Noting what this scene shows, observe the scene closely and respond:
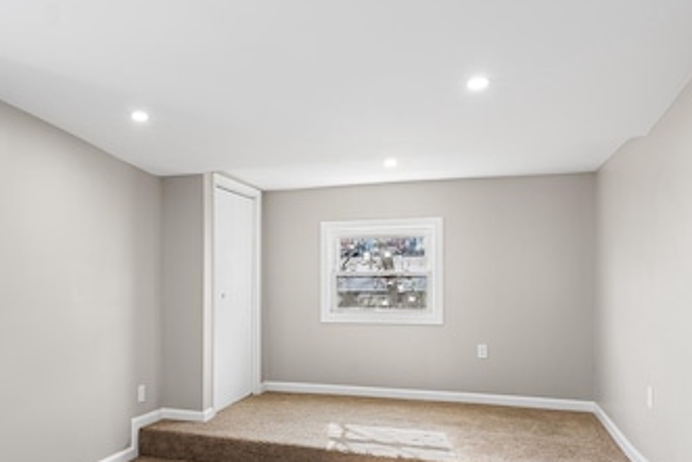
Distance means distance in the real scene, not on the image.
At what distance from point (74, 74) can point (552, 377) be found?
4.51 m

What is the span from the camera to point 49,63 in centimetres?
255

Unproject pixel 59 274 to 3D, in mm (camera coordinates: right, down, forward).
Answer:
(-1703, 258, 3377)

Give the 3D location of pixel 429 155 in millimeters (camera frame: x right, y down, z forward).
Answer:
(559, -519, 4568)

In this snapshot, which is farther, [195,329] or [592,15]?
[195,329]

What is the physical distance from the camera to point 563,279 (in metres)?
5.49

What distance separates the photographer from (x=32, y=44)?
7.77 feet

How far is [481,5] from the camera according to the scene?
2270 mm

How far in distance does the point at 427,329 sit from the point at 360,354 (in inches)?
25.5

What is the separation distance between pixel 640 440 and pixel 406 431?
1425 mm

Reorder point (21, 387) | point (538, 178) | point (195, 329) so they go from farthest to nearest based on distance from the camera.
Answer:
1. point (538, 178)
2. point (195, 329)
3. point (21, 387)

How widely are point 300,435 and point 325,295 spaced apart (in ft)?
5.97

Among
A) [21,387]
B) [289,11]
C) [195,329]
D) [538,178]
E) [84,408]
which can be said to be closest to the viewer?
[289,11]

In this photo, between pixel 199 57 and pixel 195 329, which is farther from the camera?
pixel 195 329

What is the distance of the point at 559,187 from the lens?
5551 millimetres

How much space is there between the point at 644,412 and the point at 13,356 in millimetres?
3548

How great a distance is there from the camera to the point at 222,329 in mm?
4973

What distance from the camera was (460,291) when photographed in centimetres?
563

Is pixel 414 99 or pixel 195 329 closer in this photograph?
pixel 414 99

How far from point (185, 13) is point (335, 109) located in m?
1.27

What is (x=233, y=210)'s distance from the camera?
5.33 metres

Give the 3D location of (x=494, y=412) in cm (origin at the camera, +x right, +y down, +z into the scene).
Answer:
(118, 150, 515)

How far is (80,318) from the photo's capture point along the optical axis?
3.57 meters
